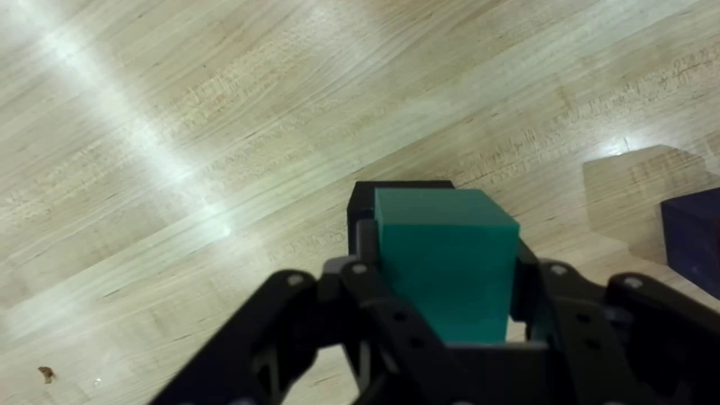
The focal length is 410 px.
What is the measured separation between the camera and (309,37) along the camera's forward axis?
0.878ft

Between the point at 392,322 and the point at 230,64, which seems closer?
the point at 392,322

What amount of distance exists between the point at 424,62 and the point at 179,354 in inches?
11.96

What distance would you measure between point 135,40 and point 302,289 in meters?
0.252

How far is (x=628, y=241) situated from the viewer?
0.287 m

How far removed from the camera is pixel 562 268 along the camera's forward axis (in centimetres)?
12.5

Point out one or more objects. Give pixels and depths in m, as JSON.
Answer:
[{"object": "purple block", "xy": [694, 236], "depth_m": 0.246}, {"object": "green block", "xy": [450, 287], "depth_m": 0.137}]

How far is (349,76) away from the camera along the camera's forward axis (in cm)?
27.2

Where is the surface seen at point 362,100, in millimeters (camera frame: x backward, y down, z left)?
(-276, -68, -1)

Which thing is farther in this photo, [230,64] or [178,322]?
[178,322]

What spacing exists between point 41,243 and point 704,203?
1.562 feet

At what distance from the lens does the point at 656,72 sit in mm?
255

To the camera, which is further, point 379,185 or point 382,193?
point 379,185

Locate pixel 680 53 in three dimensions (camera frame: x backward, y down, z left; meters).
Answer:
(-0.251, -0.091, -0.194)

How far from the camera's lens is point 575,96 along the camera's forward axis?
10.37 inches

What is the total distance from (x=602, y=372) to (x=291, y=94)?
0.246 meters

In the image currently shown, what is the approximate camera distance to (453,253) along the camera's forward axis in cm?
13.5

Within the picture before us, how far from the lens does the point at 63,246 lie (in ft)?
1.080
